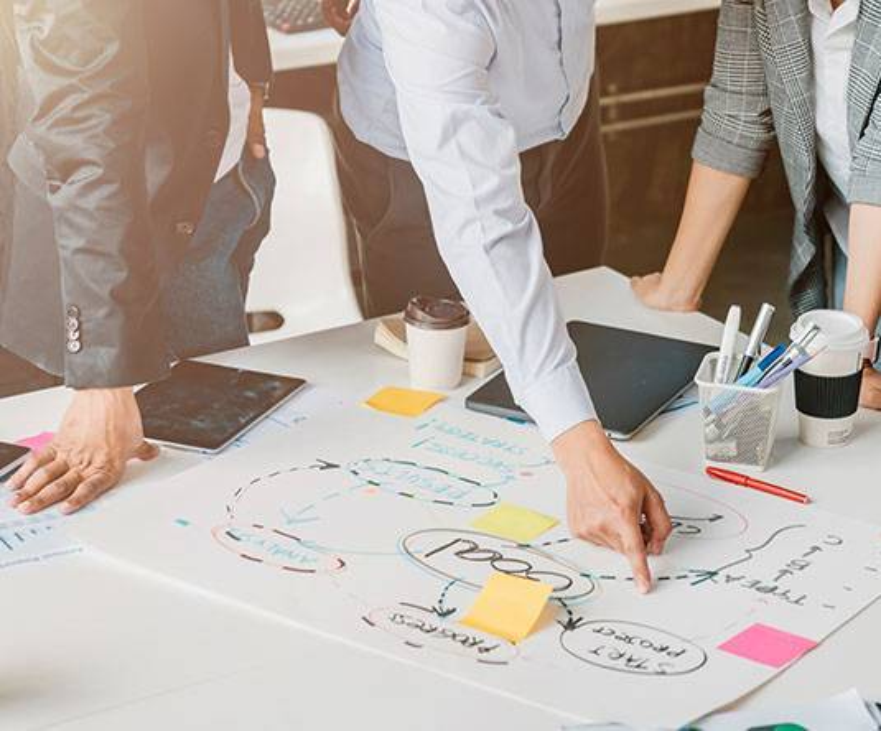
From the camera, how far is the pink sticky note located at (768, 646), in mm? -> 2081 mm
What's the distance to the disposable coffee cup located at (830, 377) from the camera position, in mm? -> 2405 mm
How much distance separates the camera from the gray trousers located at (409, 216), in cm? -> 292.5 cm
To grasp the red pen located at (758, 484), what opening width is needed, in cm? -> 1.0 cm
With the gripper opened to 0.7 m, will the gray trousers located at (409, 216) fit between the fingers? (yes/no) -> yes
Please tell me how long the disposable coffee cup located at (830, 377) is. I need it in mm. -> 135 mm
